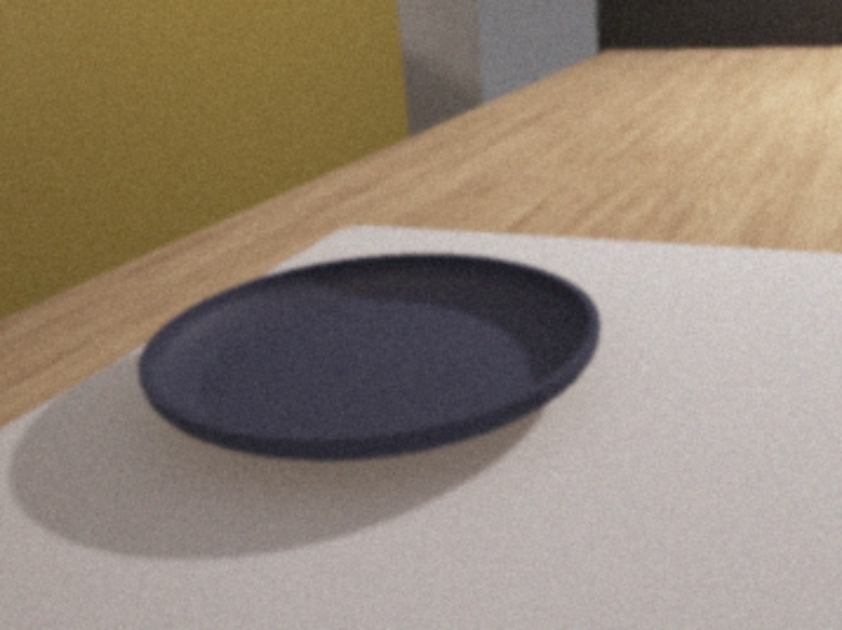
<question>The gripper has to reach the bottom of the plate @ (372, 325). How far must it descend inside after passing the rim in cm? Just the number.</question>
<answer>1.4</answer>
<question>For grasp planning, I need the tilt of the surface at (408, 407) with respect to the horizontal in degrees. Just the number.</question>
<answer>0</answer>
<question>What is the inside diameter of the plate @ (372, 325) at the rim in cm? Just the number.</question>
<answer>15.6</answer>
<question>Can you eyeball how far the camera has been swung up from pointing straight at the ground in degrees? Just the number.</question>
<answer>68</answer>
